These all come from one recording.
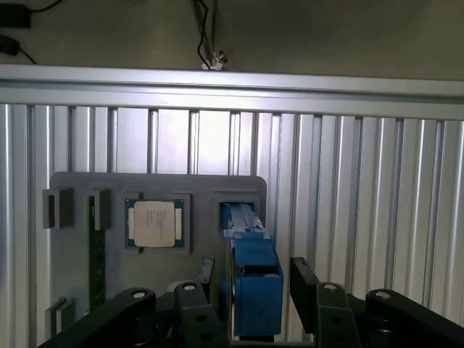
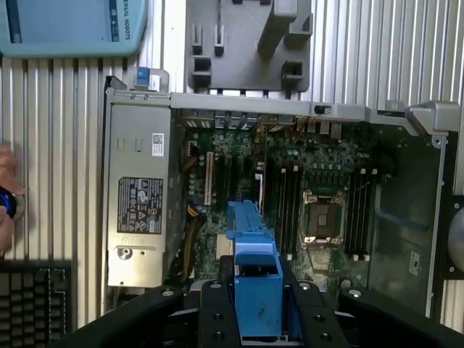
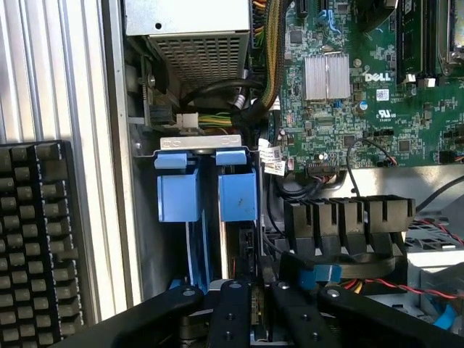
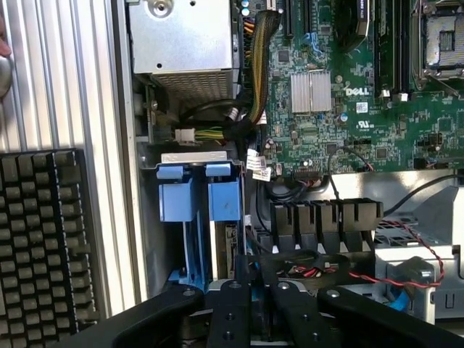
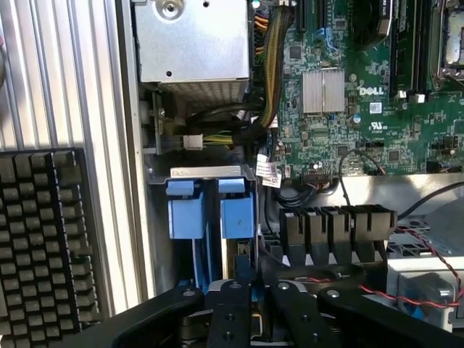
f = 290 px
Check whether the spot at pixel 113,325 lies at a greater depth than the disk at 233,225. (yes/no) no
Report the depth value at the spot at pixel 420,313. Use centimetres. 21.3 cm
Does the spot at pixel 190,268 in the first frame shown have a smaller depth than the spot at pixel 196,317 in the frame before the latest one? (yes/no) no
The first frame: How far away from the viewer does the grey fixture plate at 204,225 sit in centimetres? 27.3 cm
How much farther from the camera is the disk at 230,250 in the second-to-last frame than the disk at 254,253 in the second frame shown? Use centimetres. 8.1 cm
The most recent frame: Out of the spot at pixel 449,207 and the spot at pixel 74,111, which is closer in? the spot at pixel 449,207
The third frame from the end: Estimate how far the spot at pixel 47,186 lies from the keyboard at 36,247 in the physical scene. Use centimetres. 6.5 cm
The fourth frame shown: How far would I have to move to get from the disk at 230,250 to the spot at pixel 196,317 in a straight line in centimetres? 11.2 cm
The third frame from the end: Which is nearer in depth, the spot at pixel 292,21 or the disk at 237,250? the disk at 237,250
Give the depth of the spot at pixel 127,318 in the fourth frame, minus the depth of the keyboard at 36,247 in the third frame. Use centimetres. -20.2 cm
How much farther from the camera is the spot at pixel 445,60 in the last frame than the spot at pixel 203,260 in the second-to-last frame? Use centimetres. 5.6 cm
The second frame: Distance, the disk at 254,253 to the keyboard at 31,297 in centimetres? 49.8 cm
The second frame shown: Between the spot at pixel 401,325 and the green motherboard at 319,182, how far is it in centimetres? 41.1 cm
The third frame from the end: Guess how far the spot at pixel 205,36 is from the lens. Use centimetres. 14.7 cm
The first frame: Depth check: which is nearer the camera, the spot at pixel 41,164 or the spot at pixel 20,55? the spot at pixel 41,164
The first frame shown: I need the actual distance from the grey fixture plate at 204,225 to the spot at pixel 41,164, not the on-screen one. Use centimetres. 16.9 cm
